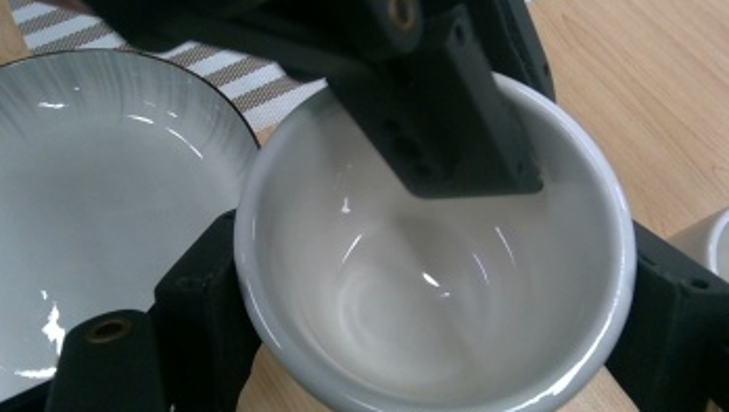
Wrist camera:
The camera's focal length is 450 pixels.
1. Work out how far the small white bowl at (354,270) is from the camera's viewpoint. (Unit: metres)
Estimated at 0.096 metres.
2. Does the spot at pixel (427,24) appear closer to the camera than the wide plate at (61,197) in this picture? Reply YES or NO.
YES
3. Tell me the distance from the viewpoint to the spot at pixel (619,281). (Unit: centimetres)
6.7 centimetres or so.
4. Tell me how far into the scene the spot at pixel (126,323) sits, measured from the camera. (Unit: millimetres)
The depth is 66 millimetres.
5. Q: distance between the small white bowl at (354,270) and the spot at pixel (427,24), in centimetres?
Roughly 5.1 centimetres in a straight line.
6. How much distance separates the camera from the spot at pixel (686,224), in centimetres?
Approximately 23.0 centimetres.
